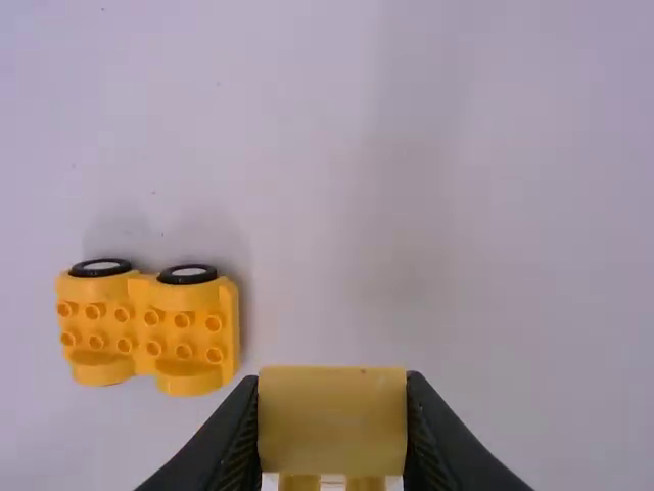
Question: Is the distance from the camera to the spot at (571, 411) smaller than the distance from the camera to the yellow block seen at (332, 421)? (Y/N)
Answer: N.

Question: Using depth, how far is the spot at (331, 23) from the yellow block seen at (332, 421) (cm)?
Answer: I get 16.1 cm.

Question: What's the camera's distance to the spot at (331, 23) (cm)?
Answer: Estimated at 17.3 cm.

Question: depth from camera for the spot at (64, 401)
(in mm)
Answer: Around 241 mm.

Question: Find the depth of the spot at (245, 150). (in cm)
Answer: It's roughly 19.1 cm from the lens.

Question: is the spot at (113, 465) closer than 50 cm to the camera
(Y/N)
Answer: Y.

